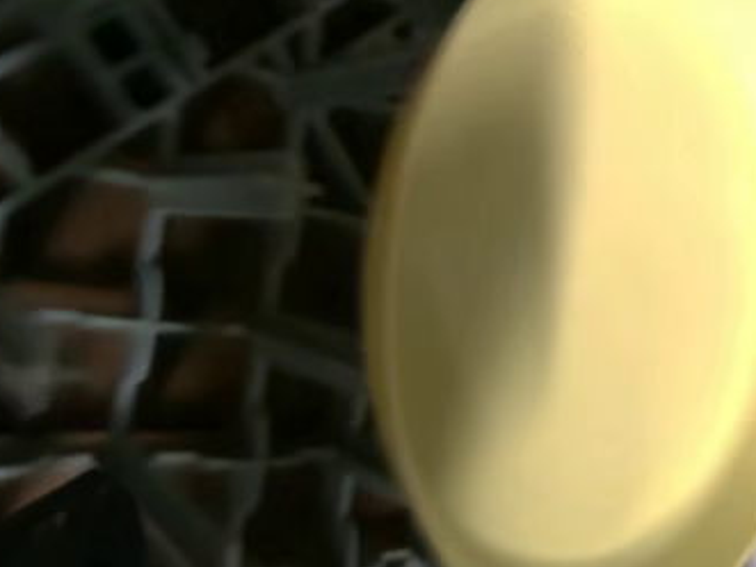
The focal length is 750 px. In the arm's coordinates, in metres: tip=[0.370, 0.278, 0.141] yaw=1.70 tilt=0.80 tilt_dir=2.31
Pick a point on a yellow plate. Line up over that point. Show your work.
Yellow plate: at (606, 245)
Going straight down, the gripper lands at: (108, 354)
Offset right in the image: about 0.106 m
Offset up in the image: about 0.031 m
Image right, in the arm's axes = (cos(yaw), sin(yaw)) = (cos(1.70), sin(1.70)) = (-0.129, 0.992)
Image up, in the arm's axes = (-sin(yaw), cos(yaw)) = (-0.992, -0.129)
Move = offset right * image right + offset up * image up = 0.106 * (-0.129, 0.992) + 0.031 * (-0.992, -0.129) = (-0.044, 0.101) m
Target = tip + move = (0.370, 0.278) + (-0.044, 0.101) = (0.326, 0.379) m
Distance to move = sqrt((-0.044)^2 + 0.101^2) = 0.110 m
Lined up already (within 0.02 m)? 0.110 >= 0.02, so no
